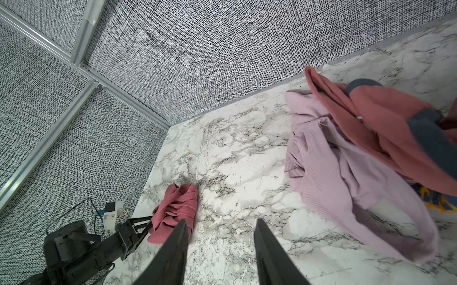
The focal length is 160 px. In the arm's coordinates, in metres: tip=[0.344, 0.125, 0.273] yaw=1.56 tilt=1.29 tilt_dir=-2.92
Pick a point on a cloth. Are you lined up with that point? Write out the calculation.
Cloth: pixel (340, 180)
Spot straight below the gripper: (325, 266)
Error right in the image ≈ 0.070 m
Error up in the image ≈ 0.086 m
Image right, in the arm's axes = (cos(yaw), sin(yaw)) = (cos(1.56), sin(1.56)) = (0.011, 1.000)
Image up, in the arm's axes = (-sin(yaw), cos(yaw)) = (-1.000, 0.011)
Move = error right × image right + error up × image up = 0.070 × (0.011, 1.000) + 0.086 × (-1.000, 0.011) = (-0.085, 0.071) m
New position = tip + move = (0.344, 0.125) + (-0.085, 0.071) = (0.259, 0.196) m
Distance to move = √((-0.085)² + 0.071²) = 0.111 m
Lined up (within 0.02 m)? 0.111 ≥ 0.02, so no
